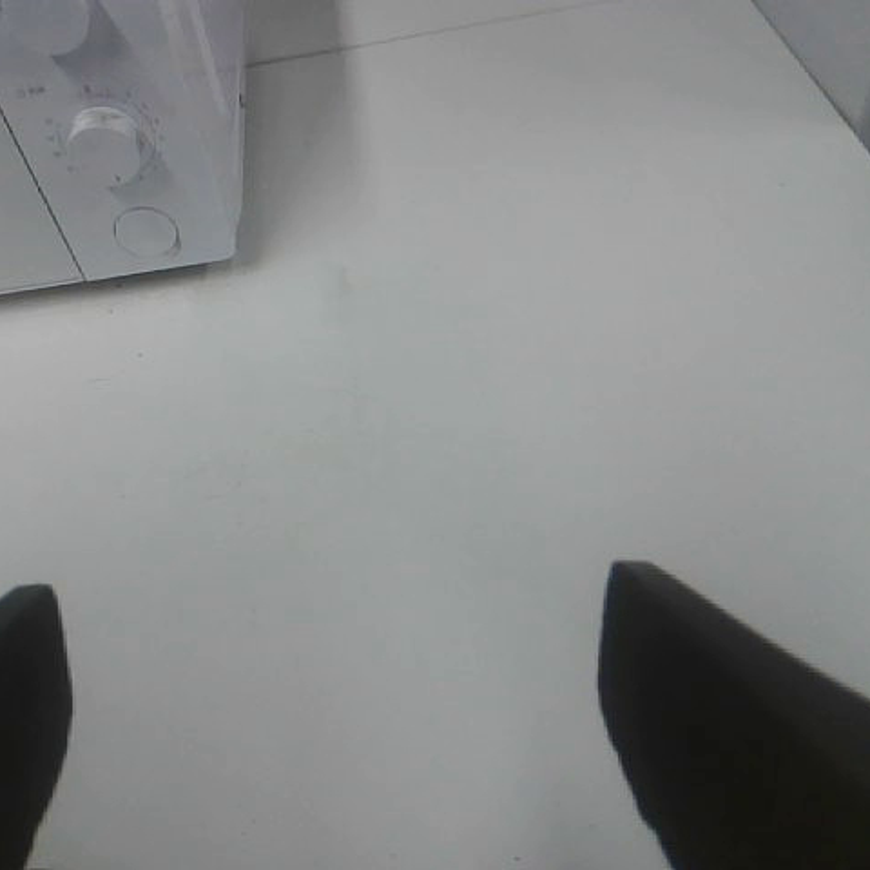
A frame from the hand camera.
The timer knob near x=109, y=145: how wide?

about 4.2 cm

